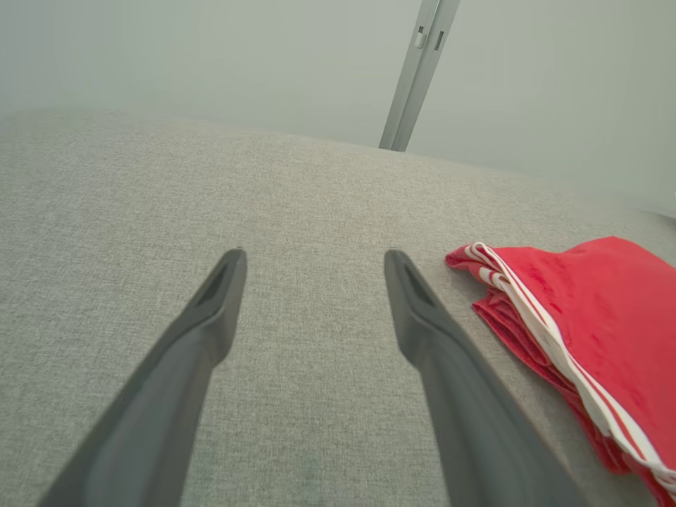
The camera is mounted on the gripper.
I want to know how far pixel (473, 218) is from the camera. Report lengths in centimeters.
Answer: 33.8 cm
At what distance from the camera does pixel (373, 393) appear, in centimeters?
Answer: 18.4 cm
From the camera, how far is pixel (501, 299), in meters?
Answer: 0.237 m
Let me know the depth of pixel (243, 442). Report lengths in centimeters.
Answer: 15.3 cm
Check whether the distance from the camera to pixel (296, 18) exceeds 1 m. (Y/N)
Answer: N
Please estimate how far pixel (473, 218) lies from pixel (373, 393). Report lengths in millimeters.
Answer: 217 mm
